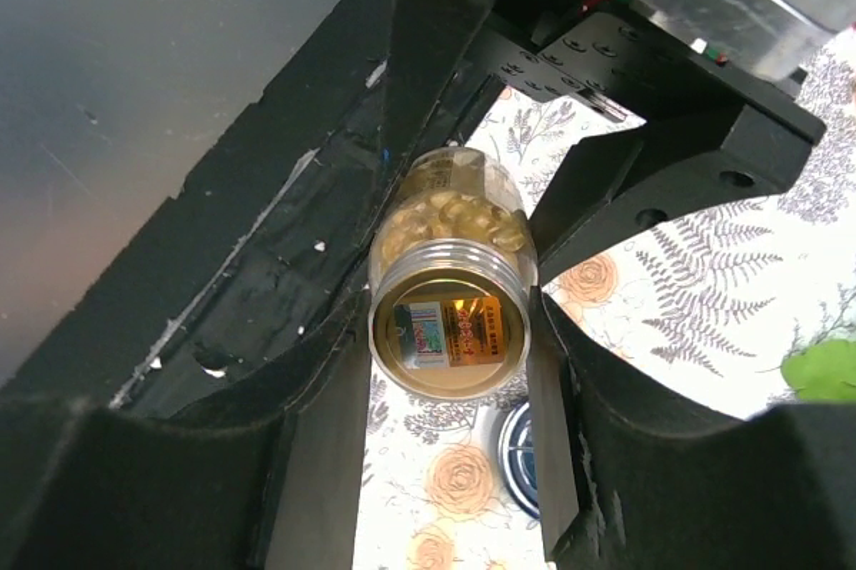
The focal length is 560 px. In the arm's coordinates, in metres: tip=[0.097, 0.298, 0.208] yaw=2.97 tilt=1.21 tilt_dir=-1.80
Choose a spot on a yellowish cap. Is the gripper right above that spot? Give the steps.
Yellowish cap: pixel (446, 332)
Going straight down, the gripper lands at: (452, 305)
Offset right in the image ≈ -0.004 m
Offset up in the image ≈ -0.009 m
Image right, in the arm's axes = (cos(yaw), sin(yaw)) = (cos(2.97), sin(2.97)) = (-0.985, 0.171)
Image up, in the arm's axes = (-sin(yaw), cos(yaw)) = (-0.171, -0.985)
Move = offset right × image right + offset up × image up = -0.004 × (-0.985, 0.171) + (-0.009) × (-0.171, -0.985) = (0.005, 0.008) m
Target = tip + move = (0.097, 0.298) + (0.005, 0.008) = (0.102, 0.306) m
Length of the move = √(0.005² + 0.008²) = 0.009 m
Lined up (within 0.02 m)? 0.009 < 0.02, so yes
